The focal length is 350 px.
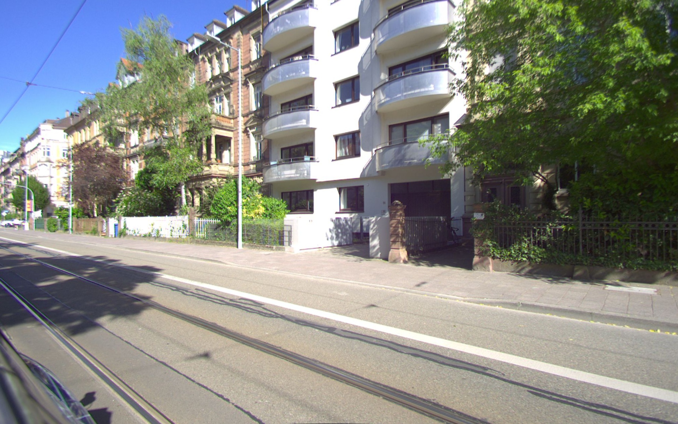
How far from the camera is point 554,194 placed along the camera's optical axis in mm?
11182

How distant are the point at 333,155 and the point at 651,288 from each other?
15047mm

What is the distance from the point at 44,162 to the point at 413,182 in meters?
81.8

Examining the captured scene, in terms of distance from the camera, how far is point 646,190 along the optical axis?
7.56 meters

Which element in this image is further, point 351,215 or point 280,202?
point 280,202

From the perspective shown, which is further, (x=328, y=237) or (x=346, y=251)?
(x=328, y=237)

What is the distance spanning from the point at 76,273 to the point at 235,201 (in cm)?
756

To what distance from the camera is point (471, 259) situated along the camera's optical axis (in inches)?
433

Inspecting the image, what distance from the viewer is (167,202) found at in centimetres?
3299

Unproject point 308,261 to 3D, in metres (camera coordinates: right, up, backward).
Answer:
(-0.81, -1.61, -11.48)

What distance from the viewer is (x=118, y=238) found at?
25.4 meters

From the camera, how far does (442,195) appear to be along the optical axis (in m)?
15.9

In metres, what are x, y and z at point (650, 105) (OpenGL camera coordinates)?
(5.21, 1.68, -5.80)

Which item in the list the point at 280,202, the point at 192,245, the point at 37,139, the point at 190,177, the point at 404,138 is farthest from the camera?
the point at 37,139

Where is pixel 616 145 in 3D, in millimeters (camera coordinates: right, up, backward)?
(5808, 1311, -7253)

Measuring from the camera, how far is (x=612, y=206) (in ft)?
24.0

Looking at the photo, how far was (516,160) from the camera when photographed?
9.03 meters

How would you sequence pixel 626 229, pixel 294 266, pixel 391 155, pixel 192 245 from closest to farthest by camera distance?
pixel 626 229 < pixel 294 266 < pixel 391 155 < pixel 192 245

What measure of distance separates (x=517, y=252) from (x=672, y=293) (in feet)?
9.03

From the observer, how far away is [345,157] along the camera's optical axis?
19212 mm

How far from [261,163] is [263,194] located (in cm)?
206

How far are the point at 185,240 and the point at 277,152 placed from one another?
8008 mm

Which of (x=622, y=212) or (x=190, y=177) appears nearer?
(x=622, y=212)
